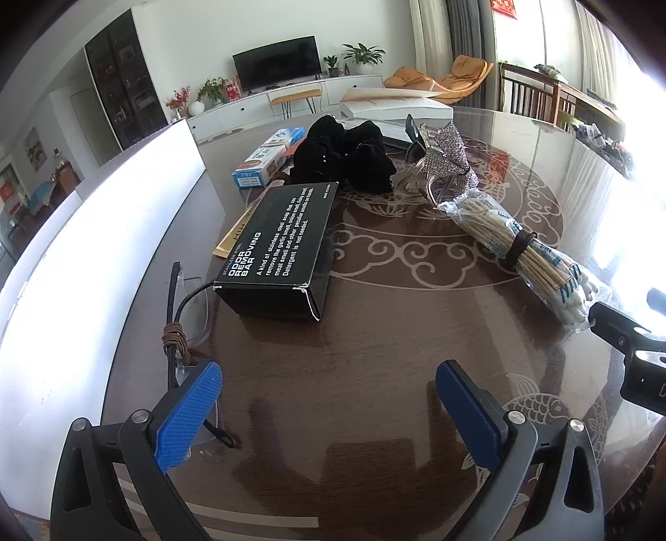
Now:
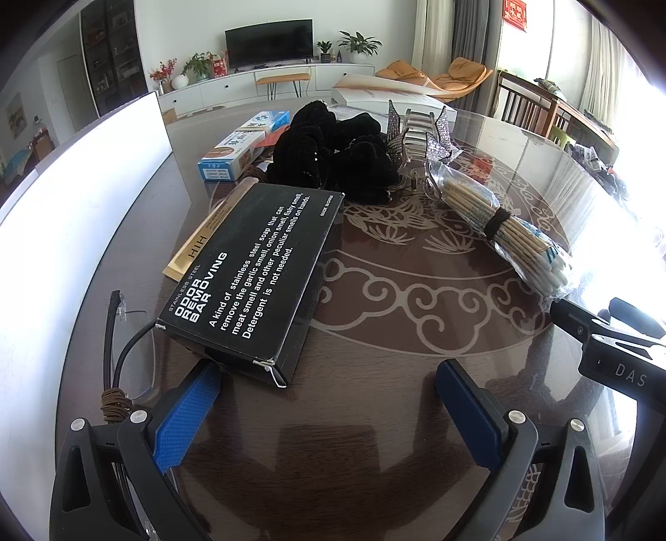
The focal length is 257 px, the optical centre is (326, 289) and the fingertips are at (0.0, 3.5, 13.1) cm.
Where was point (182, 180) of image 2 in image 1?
[215, 193]
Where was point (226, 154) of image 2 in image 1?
[255, 165]
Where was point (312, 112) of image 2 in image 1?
[323, 126]
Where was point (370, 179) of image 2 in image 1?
[371, 173]
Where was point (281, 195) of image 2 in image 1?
[294, 190]
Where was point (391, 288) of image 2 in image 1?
[390, 246]
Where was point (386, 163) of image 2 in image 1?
[383, 159]
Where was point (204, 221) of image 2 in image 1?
[242, 216]
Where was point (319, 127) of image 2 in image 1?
[327, 137]
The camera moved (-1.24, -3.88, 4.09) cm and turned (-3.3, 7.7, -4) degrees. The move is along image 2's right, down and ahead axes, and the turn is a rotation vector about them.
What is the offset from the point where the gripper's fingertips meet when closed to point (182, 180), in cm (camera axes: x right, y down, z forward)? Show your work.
In image 1: (215, 193)
Lens distortion: too large to triangulate
Depth ~ 22.4 cm
Right of the camera ~ -15.4 cm
Down from the camera ~ -11.5 cm
Offset = (right, down, depth) - fingertips = (-15.4, -11.5, 22.4) - (0.0, 3.5, 13.1) = (-15.4, -15.0, 9.3) cm
Would the fingertips close on that exact spot? no
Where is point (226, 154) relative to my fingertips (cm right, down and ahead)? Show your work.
In image 1: (255, 165)
Lens distortion: too large to triangulate
Depth ~ 20.3 cm
Right of the camera ~ -9.4 cm
Down from the camera ~ -12.6 cm
Offset = (right, down, depth) - fingertips = (-9.4, -12.6, 20.3) - (0.0, 3.5, 13.1) = (-9.4, -16.1, 7.2) cm
Would the fingertips close on that exact spot? no
